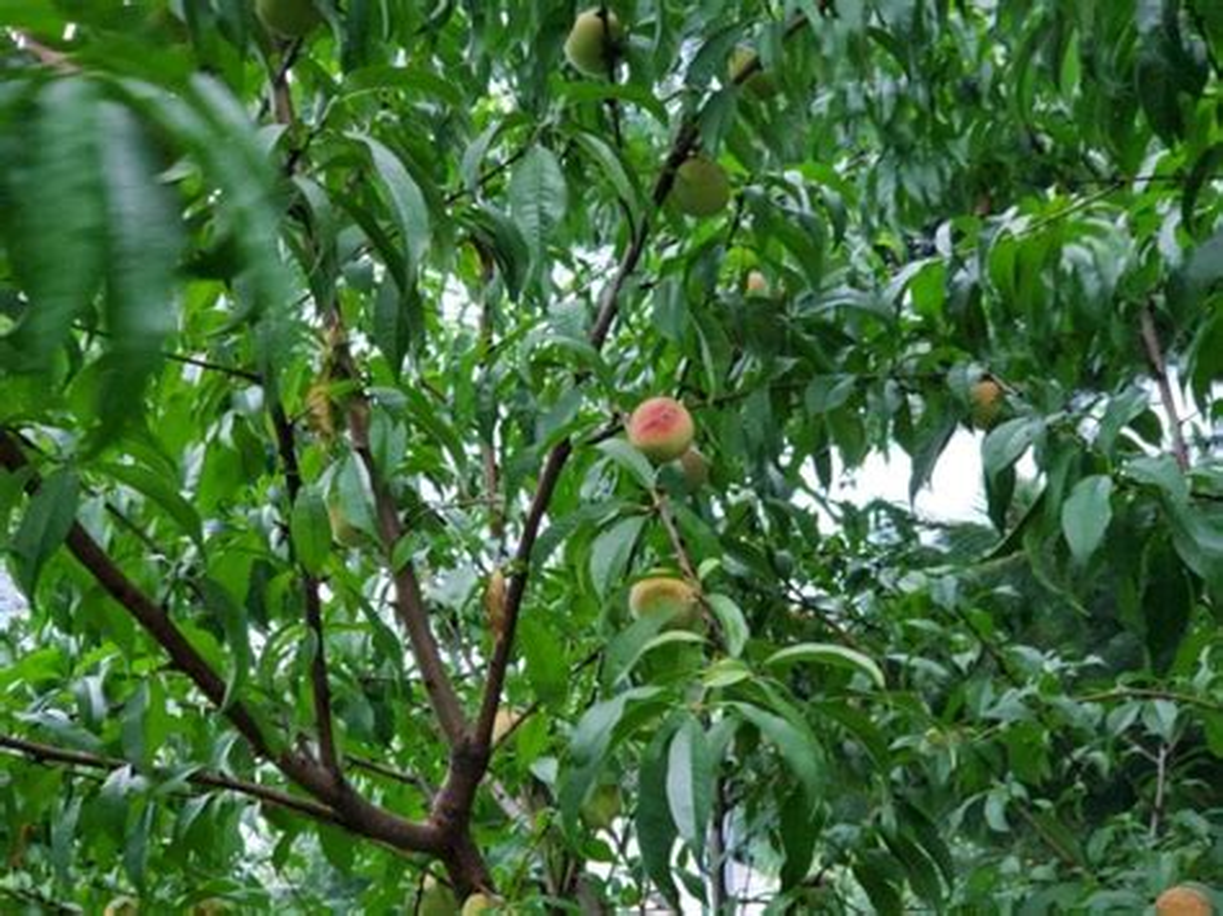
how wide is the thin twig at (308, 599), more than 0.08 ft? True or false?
false

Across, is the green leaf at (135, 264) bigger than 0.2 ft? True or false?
false

